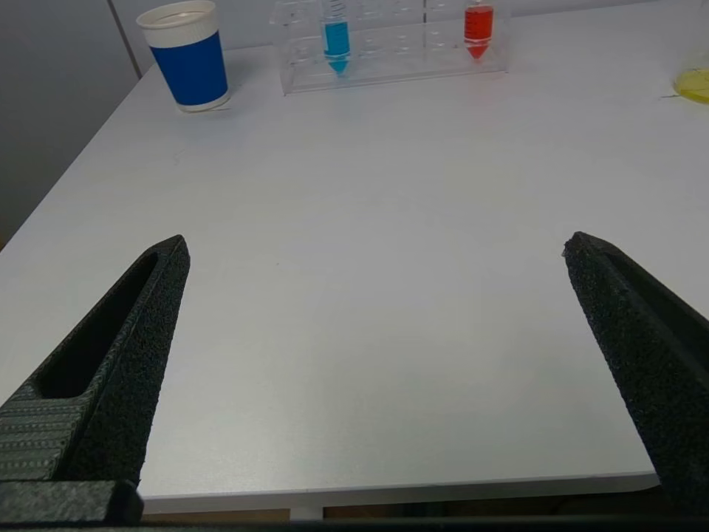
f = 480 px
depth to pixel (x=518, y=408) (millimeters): 223
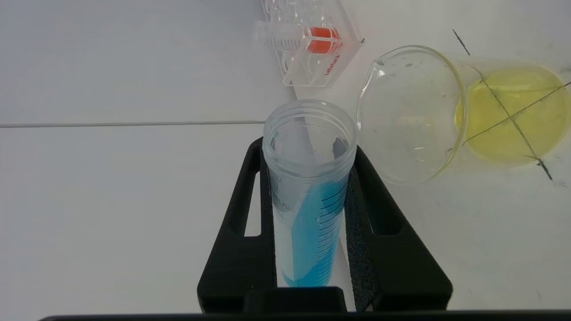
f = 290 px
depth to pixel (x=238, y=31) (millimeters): 527
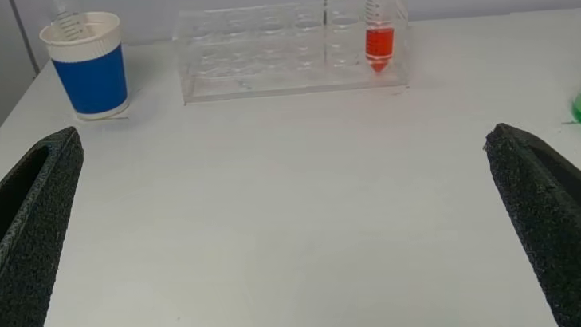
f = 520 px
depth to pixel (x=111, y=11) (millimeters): 670
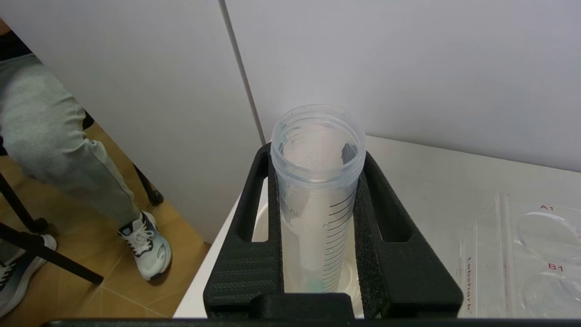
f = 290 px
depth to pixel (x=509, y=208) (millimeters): 181
